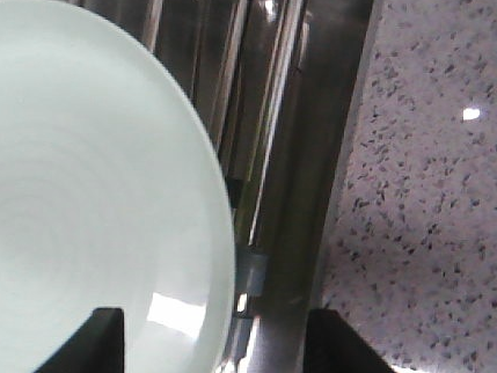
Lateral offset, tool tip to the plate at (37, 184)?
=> left 6.8 cm
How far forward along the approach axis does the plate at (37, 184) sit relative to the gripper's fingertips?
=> 10.7 cm
